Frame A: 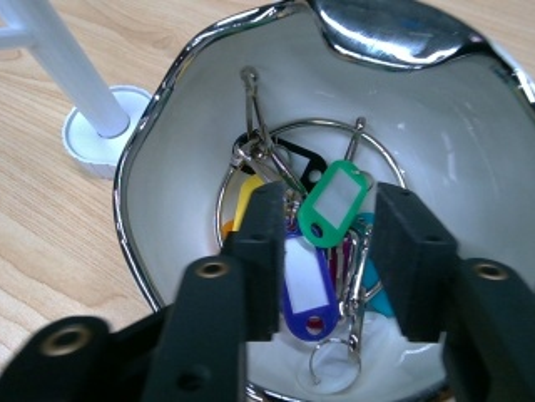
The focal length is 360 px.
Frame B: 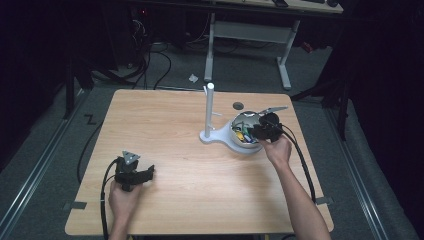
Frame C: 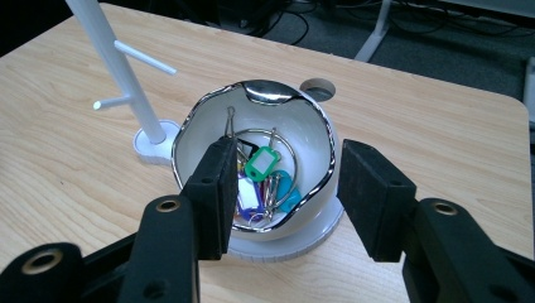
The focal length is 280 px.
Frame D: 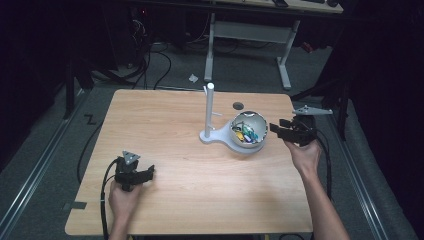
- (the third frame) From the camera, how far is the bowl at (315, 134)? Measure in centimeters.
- Its depth is about 23.2 centimetres.
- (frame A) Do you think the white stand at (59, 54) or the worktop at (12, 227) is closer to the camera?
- It looks like the white stand is nearer.
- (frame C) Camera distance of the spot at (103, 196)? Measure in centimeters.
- It's about 30.2 centimetres away.
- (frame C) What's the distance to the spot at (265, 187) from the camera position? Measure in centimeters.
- 25.1 centimetres or so.
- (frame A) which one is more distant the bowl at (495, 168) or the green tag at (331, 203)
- The green tag is the farther one.
